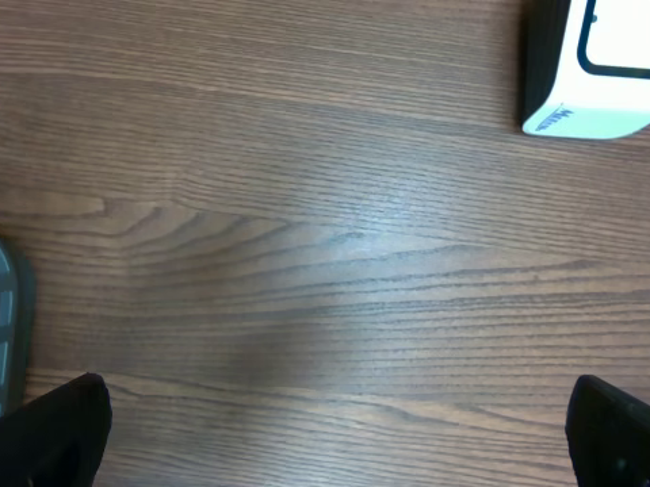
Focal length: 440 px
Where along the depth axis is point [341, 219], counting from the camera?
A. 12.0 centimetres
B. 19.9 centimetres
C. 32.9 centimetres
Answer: C
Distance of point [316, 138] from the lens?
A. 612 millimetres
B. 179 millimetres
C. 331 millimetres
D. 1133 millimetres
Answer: C
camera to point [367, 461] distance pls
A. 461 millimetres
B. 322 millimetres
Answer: B
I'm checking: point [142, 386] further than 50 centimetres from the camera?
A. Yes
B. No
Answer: B
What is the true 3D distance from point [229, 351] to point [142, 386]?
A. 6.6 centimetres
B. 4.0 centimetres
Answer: A
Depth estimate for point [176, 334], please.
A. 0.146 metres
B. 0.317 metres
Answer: B
